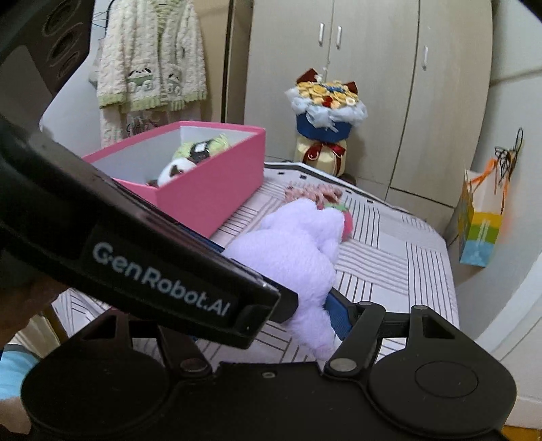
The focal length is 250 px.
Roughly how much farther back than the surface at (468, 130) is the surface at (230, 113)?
about 20.2 in

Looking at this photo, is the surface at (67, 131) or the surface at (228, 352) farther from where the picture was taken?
the surface at (67, 131)

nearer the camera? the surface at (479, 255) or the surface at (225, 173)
the surface at (225, 173)

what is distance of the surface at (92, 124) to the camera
about 48.0 in

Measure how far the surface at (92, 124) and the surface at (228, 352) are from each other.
about 66.5 in

